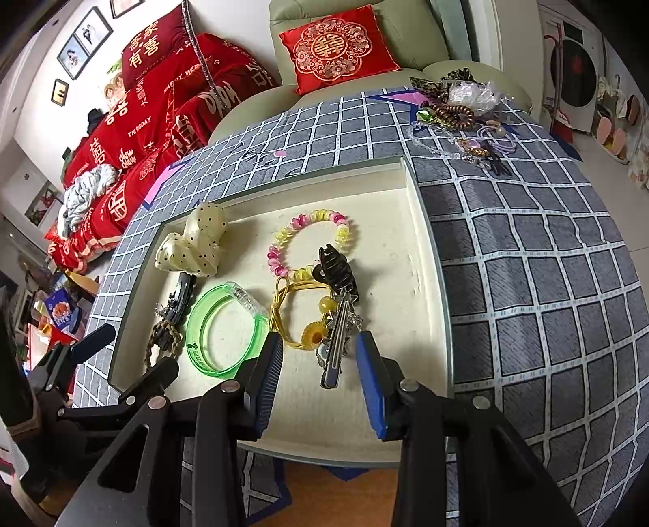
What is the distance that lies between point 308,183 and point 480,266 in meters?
0.158

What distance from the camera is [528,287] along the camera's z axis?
5.01 inches

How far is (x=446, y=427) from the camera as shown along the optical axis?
0.062m

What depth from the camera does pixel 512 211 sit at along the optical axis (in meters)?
0.157

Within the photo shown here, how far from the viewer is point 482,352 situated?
0.403 ft

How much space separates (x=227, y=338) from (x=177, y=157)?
3.416ft

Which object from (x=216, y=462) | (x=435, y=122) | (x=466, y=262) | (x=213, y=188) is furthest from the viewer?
(x=213, y=188)

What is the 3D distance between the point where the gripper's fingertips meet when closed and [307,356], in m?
0.034

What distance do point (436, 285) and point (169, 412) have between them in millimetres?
140

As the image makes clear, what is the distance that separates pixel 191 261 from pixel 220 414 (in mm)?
169

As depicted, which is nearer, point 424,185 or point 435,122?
point 424,185

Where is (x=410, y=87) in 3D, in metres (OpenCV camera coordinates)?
(0.159, -0.327, 0.316)

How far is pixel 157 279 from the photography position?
0.833ft

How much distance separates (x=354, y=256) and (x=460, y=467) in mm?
157

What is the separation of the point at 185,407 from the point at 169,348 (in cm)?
16.3

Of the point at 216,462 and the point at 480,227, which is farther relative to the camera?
the point at 480,227

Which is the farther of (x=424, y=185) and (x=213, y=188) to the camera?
(x=213, y=188)

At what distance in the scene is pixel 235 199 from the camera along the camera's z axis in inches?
9.22

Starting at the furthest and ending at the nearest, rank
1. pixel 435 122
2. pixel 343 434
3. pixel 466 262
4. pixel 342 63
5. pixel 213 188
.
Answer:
pixel 342 63 → pixel 213 188 → pixel 435 122 → pixel 466 262 → pixel 343 434

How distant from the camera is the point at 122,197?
1056 mm

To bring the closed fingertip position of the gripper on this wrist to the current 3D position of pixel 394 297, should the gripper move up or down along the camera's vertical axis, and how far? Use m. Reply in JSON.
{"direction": "up", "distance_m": 0.023}

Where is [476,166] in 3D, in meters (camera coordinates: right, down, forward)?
(0.157, -0.110, 0.192)

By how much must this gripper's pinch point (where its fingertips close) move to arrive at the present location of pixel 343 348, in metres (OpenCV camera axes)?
(0.015, 0.009, 0.023)

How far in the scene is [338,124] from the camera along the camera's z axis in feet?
1.008

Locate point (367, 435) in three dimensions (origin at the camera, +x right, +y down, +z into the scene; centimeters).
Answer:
(2.9, 9.2, 12.3)

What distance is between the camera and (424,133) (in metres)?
0.241

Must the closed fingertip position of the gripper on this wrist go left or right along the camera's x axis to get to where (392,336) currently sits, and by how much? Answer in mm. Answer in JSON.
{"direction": "right", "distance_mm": 46}
